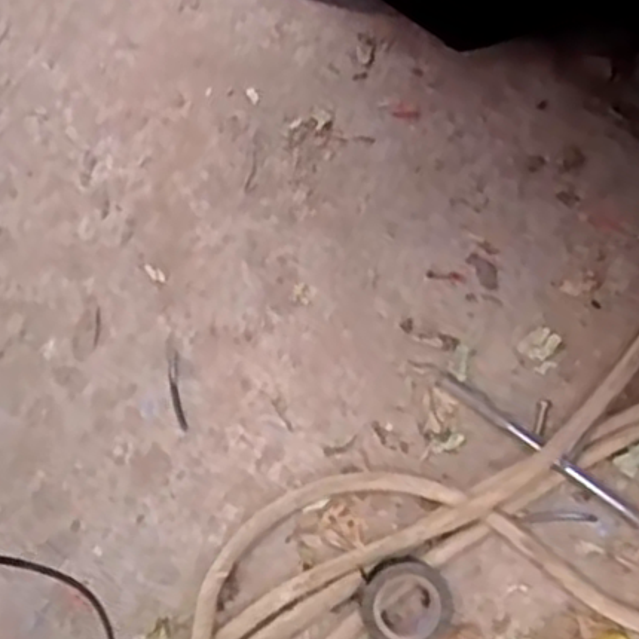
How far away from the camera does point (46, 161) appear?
635 millimetres

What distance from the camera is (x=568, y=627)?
1.790 feet

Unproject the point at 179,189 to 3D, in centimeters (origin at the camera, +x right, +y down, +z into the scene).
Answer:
(-9.3, -8.7, 62.8)

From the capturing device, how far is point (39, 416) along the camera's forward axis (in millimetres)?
587

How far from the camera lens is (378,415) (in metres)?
0.58

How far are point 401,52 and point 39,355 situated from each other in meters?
0.32

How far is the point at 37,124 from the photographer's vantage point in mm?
642

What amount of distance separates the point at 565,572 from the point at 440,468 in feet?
0.31

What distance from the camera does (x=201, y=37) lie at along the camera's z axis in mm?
661

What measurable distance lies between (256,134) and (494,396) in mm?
237

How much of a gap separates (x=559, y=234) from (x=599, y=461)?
0.15 metres

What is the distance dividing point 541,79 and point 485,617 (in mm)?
361

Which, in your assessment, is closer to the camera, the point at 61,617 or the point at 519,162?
the point at 61,617

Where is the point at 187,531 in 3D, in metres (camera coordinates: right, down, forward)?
(-0.080, 0.129, 0.566)

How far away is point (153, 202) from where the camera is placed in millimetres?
627

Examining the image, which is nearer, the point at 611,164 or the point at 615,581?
the point at 615,581

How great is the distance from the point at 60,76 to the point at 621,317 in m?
0.41

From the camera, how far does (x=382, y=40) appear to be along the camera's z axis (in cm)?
65.7

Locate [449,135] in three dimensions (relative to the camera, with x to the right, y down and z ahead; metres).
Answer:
(0.088, -0.125, 0.635)

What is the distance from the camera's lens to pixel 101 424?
23.06 inches

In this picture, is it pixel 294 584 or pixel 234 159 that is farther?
pixel 234 159
